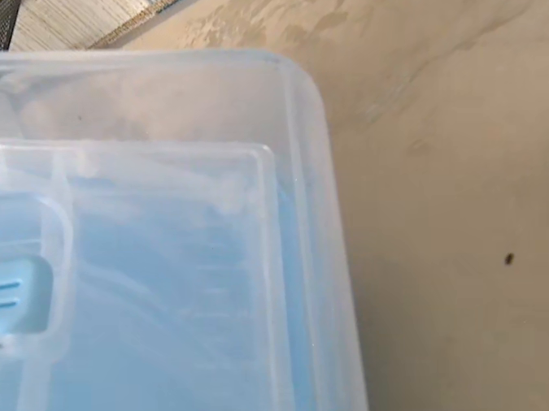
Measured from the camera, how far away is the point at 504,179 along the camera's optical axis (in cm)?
20.1

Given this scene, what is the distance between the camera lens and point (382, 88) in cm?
25.5

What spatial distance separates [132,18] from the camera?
50.5 centimetres

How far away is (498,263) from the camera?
190mm

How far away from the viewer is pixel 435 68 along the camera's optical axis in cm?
24.2

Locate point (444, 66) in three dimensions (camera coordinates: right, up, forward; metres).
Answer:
(0.062, 0.048, 0.239)

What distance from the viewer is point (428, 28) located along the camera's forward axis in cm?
25.4

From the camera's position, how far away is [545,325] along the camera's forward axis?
0.568ft

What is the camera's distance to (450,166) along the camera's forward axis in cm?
21.7

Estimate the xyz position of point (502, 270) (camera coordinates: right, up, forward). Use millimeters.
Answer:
(68, -21, 188)

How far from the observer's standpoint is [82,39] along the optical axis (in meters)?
0.552

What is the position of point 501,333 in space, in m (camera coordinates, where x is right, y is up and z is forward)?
(0.066, -0.037, 0.179)
